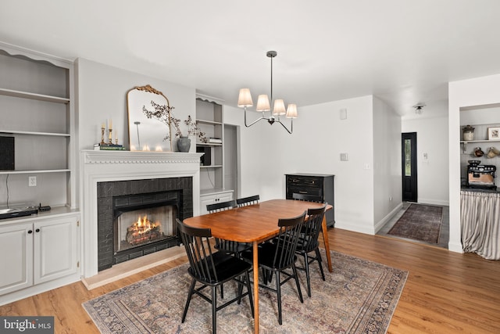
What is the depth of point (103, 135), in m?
3.025
